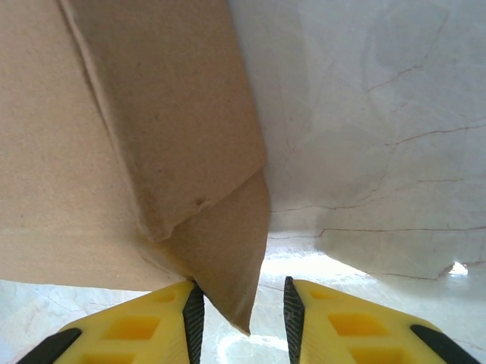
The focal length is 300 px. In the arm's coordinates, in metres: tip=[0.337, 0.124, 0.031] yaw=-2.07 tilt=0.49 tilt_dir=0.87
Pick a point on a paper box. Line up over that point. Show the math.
Paper box: pixel (228, 251)
Where the gripper would land: (244, 295)
Offset right in the picture ≈ -0.003 m
Offset up in the picture ≈ 0.018 m
Picture right, in the arm's axes = (cos(yaw), sin(yaw)) = (cos(-2.07), sin(-2.07)) = (-0.479, -0.878)
Picture up, in the arm's axes = (-sin(yaw), cos(yaw)) = (0.878, -0.479)
Move = offset right · picture right + offset up · picture up = -0.003 · (-0.479, -0.878) + 0.018 · (0.878, -0.479) = (0.017, -0.006) m
Goal = tip + move = (0.337, 0.124) + (0.017, -0.006) = (0.354, 0.118) m
Distance to move = √(0.017² + (-0.006)²) = 0.018 m
Lined up before the move (within 0.02 m)? 0.018 < 0.02, so yes
